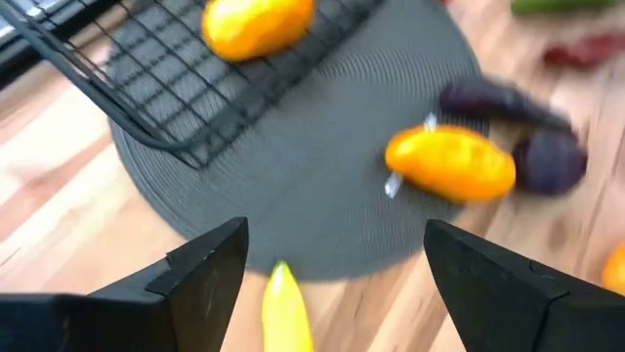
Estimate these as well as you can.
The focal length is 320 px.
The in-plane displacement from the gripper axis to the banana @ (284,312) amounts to 31 millimetres to the left and 107 millimetres down.
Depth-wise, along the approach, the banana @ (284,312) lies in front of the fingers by 79 millimetres.
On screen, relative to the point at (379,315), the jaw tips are higher.
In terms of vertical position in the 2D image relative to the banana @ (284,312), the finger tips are further up.
